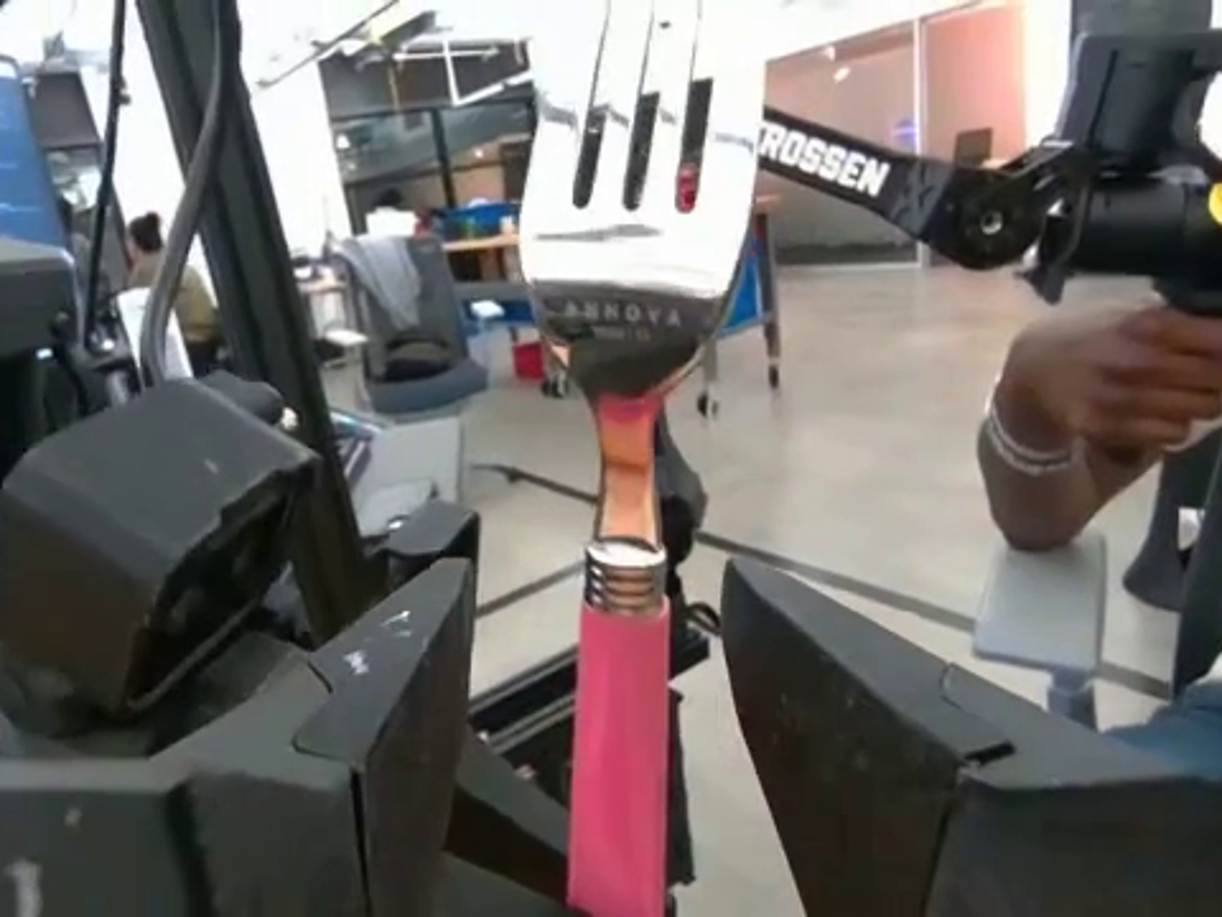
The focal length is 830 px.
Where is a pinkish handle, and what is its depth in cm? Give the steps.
Pixel: (622, 701)
Edges: (573, 760), (667, 762)
Size in the image = √((667 - 573)² + (762 - 760)²) = 94 px
True size ≈ 1.5 cm
Depth = focal length · true size / size in the image = 830 · 1.5 / 94 = 13.2 cm
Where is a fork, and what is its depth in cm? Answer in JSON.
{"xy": [627, 250], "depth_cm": 10.4}
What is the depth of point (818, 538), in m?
2.81
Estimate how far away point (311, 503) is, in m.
0.45
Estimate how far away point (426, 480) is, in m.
1.00
